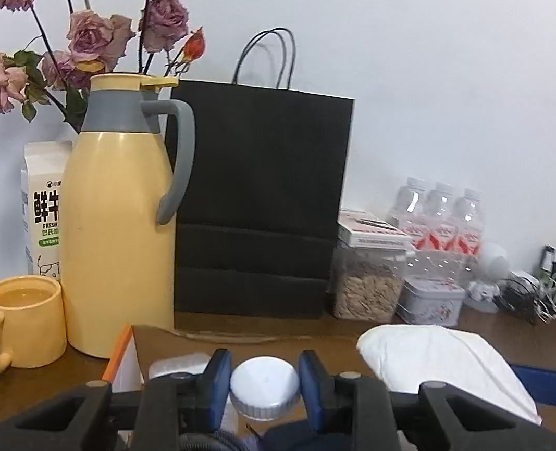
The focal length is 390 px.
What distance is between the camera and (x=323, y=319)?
580 millimetres

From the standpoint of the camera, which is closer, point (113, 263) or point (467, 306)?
point (113, 263)

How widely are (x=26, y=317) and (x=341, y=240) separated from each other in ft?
1.358

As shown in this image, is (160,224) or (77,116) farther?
(77,116)

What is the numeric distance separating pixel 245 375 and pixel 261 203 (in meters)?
0.423

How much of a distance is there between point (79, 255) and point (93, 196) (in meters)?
0.065

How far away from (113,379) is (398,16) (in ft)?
2.274

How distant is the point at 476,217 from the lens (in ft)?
2.198

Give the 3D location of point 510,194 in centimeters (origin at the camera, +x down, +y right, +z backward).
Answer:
(-7.5, 48.6, -71.2)

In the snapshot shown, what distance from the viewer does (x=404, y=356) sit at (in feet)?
0.555

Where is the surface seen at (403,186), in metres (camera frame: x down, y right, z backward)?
(-0.073, 0.225, -0.675)

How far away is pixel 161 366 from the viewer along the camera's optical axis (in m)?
0.329

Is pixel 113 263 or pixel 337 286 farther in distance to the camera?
pixel 337 286

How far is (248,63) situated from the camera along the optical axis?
595 millimetres

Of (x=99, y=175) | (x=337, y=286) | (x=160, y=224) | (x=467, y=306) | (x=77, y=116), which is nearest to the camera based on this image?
(x=99, y=175)

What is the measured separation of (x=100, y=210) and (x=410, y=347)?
31.6 centimetres

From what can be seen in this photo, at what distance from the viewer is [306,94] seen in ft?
1.685

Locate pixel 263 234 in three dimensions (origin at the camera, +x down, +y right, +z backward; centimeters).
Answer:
(1.2, -2.0, -54.6)

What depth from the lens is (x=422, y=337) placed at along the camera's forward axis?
0.583 ft

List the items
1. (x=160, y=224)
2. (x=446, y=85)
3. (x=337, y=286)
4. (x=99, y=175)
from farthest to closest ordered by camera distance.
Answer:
1. (x=446, y=85)
2. (x=337, y=286)
3. (x=160, y=224)
4. (x=99, y=175)

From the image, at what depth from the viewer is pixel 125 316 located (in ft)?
1.283

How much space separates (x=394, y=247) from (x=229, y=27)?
1.412 feet

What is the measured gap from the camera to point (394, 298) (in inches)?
22.66
